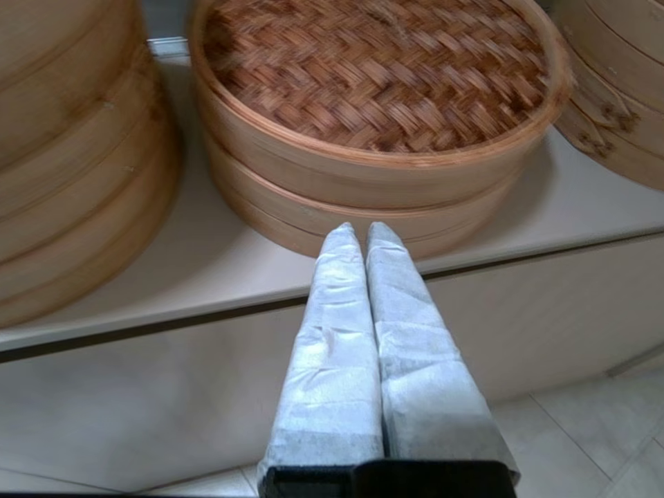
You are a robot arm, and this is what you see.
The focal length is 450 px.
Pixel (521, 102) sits 32 centimetres from the camera.
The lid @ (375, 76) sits 32 centimetres from the camera.
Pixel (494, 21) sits 36 centimetres from the camera.
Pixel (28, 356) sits 32 centimetres from the camera.
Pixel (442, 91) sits 32 centimetres from the camera.
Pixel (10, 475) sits 54 centimetres from the camera.
